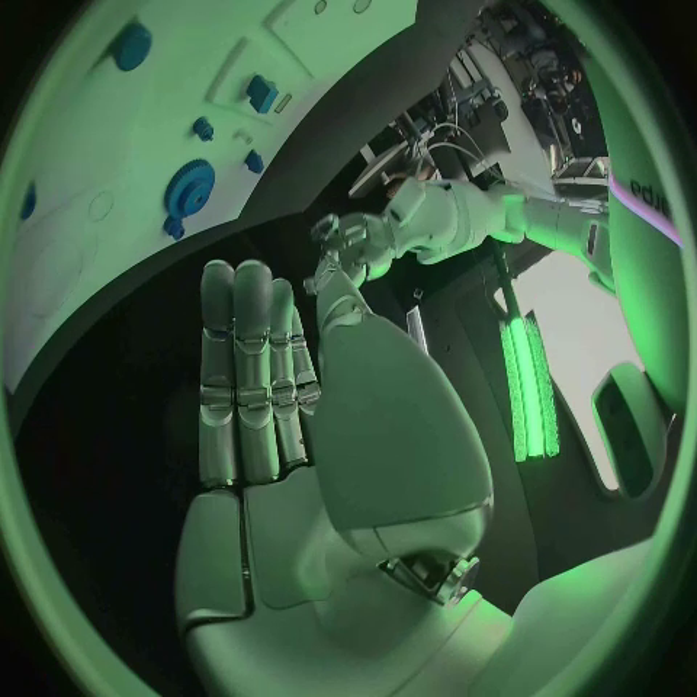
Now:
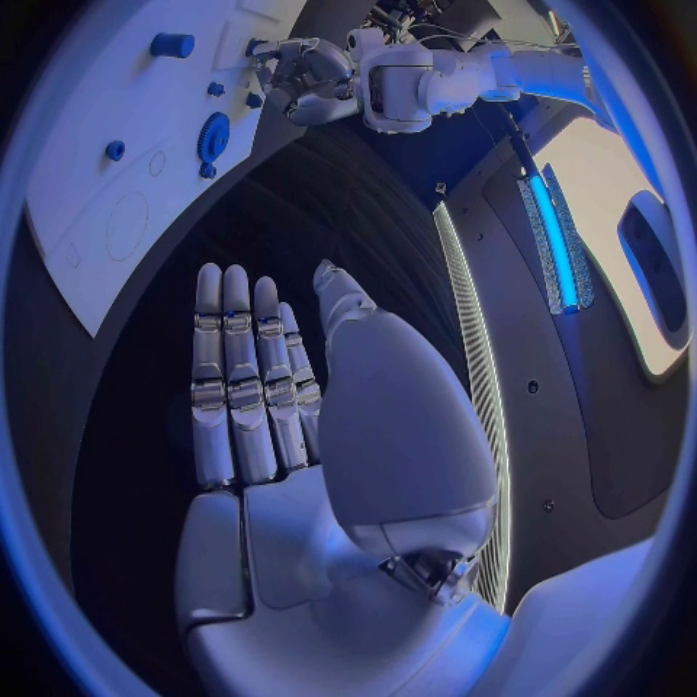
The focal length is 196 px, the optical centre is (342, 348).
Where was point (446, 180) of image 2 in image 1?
[424, 287]
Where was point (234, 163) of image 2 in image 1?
[208, 225]
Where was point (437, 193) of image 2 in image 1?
[414, 298]
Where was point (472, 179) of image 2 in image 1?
[448, 292]
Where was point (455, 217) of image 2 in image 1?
[427, 325]
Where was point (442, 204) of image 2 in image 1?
[416, 308]
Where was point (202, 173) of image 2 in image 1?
[166, 228]
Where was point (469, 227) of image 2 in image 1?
[439, 338]
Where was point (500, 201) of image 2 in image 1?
[471, 319]
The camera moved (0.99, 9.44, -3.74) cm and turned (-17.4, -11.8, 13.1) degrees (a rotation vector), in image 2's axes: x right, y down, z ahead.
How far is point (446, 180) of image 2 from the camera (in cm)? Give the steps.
In image 1: (424, 287)
Lens distortion: too large to triangulate
Depth by eye: about 246.1 cm
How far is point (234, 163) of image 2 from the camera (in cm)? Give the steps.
In image 1: (208, 225)
Lens distortion: too large to triangulate
Depth by eye: about 27.7 cm
